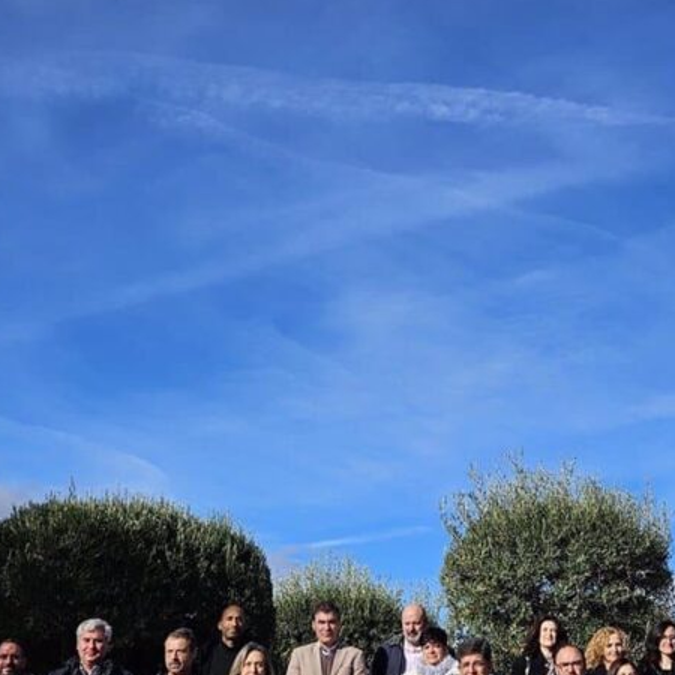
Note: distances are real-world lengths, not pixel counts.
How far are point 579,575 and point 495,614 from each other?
4.49 feet

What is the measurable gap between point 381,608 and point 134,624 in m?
10.7

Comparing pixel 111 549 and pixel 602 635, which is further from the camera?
pixel 111 549

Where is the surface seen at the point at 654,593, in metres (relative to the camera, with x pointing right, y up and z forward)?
(4.75, -3.87, 19.17)

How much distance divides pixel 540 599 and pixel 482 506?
69.7 inches

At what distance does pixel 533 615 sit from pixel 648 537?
2108 millimetres

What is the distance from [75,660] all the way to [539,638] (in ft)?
11.3

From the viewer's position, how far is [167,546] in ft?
52.0

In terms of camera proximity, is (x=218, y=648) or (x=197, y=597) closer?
(x=218, y=648)

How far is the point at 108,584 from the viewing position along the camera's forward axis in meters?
15.4

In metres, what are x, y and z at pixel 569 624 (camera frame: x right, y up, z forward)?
(3.36, -4.19, 18.64)

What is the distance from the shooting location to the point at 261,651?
877cm

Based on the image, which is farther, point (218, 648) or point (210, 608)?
point (210, 608)

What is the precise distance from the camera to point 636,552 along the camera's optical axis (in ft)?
61.8

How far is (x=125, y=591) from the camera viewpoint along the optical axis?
15457mm

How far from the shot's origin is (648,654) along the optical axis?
1111cm

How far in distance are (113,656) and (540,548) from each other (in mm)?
6573

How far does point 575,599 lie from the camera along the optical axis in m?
18.8

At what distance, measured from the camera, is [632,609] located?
18795 millimetres

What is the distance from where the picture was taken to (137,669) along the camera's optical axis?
15.7 meters

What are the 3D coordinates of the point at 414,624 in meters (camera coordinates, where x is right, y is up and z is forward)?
(0.62, -2.28, 10.26)
